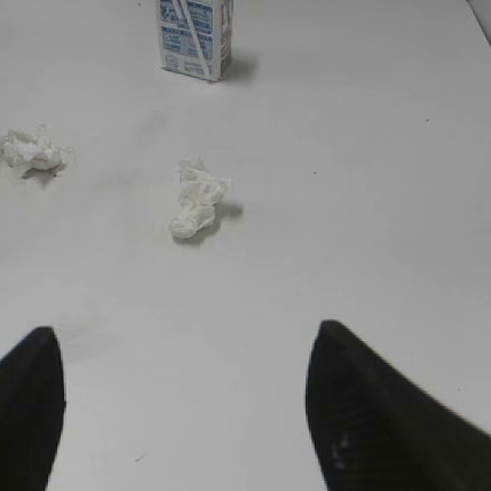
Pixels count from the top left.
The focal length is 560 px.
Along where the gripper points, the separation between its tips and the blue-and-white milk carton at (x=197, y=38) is 42 centimetres.
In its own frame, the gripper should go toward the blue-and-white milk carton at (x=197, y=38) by 2 centimetres to the right and 4 centimetres up.
